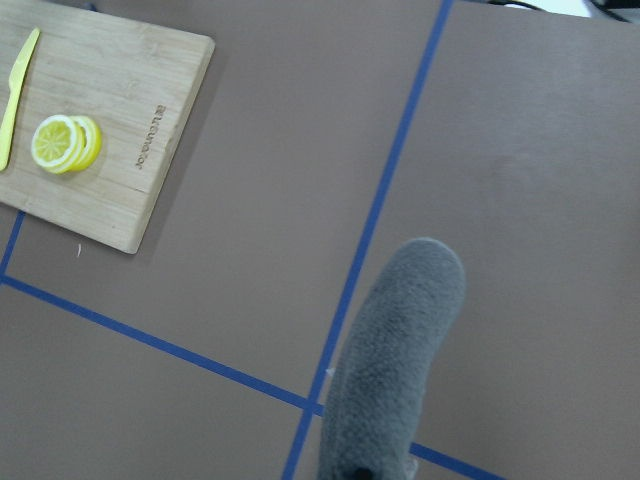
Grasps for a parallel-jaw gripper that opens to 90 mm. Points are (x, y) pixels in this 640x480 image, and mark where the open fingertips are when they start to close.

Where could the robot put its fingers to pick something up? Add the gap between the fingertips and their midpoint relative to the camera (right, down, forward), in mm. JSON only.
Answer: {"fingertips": [[54, 183], [88, 108]], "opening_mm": 90, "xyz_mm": [-272, -101, 504]}

